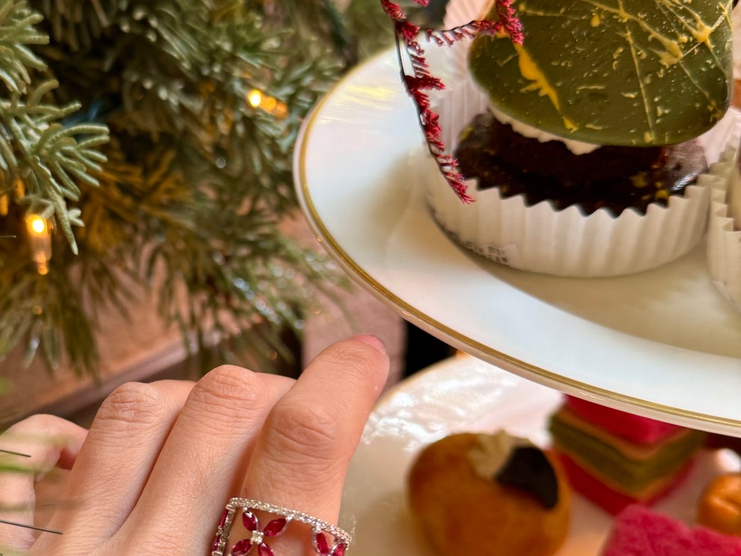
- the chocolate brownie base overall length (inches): 1.7
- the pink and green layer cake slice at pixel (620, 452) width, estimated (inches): 1.4
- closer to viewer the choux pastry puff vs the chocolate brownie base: chocolate brownie base
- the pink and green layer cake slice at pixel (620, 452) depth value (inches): 14.1
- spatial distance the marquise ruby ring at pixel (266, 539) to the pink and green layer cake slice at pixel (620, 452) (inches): 6.3
